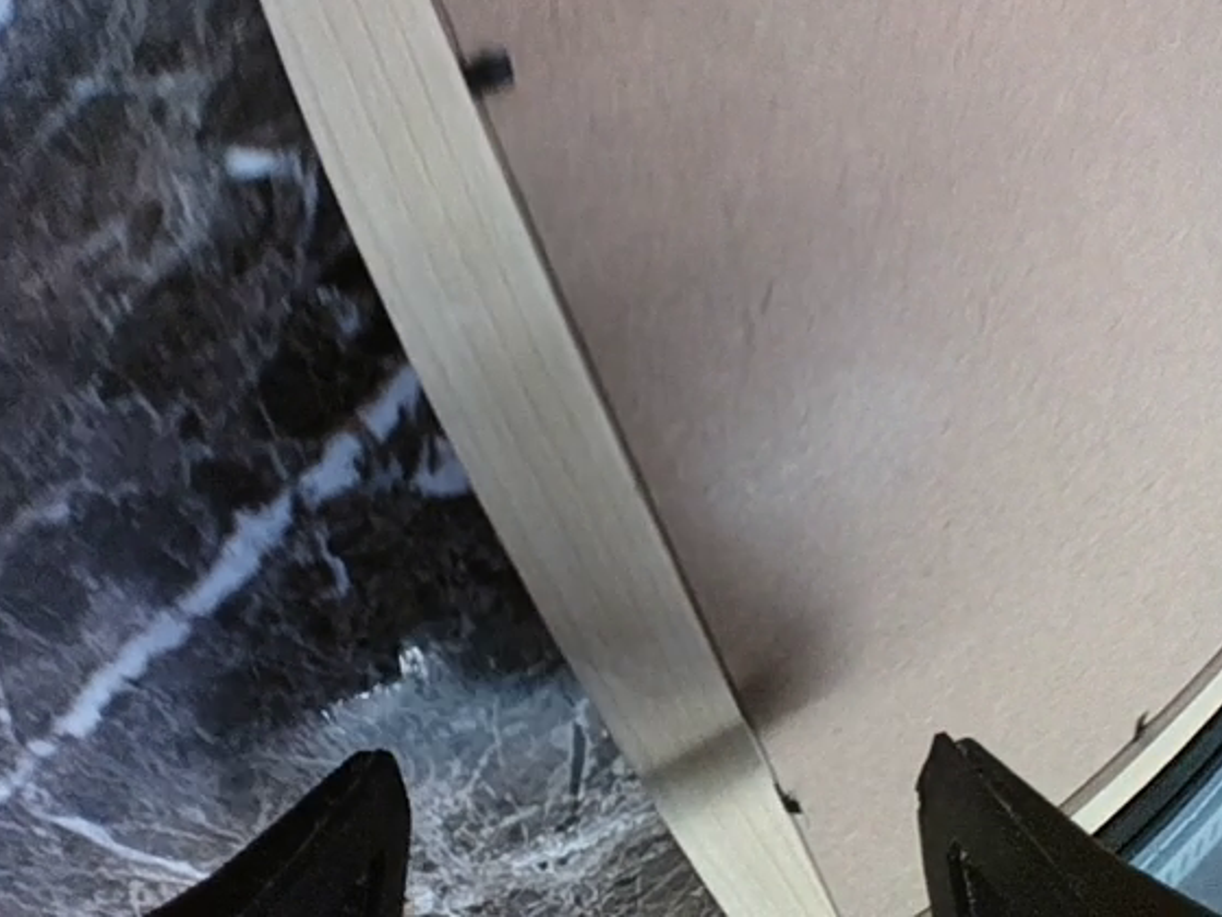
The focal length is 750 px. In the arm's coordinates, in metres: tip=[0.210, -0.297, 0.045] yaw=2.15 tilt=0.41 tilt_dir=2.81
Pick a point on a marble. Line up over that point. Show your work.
Marble: at (243, 579)
Where the gripper would land: (645, 756)
Offset right in the image ≈ -0.057 m
Offset up in the image ≈ 0.025 m
Image right, in the arm's axes = (cos(yaw), sin(yaw)) = (cos(2.15), sin(2.15)) = (-0.547, 0.837)
Image up, in the arm's axes = (-sin(yaw), cos(yaw)) = (-0.837, -0.547)
Move = offset right × image right + offset up × image up = -0.057 × (-0.547, 0.837) + 0.025 × (-0.837, -0.547) = (0.010, -0.061) m
New position = tip + move = (0.210, -0.297) + (0.010, -0.061) = (0.220, -0.358) m
Length of the move = √(0.010² + (-0.061)²) = 0.062 m
Lined up to begin with (within 0.02 m)? 0.062 ≥ 0.02, so no
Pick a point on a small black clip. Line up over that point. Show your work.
Small black clip: at (485, 70)
Where the gripper would land: (645, 756)
Offset right in the image ≈ -0.017 m
Offset up in the image ≈ 0.094 m
Image right, in the arm's axes = (cos(yaw), sin(yaw)) = (cos(2.15), sin(2.15)) = (-0.547, 0.837)
Image up, in the arm's axes = (-sin(yaw), cos(yaw)) = (-0.837, -0.547)
Move = offset right × image right + offset up × image up = -0.017 × (-0.547, 0.837) + 0.094 × (-0.837, -0.547) = (-0.069, -0.066) m
New position = tip + move = (0.210, -0.297) + (-0.069, -0.066) = (0.141, -0.363) m
Length of the move = √((-0.069)² + (-0.066)²) = 0.095 m
Lined up to begin with (within 0.02 m)? 0.095 ≥ 0.02, so no
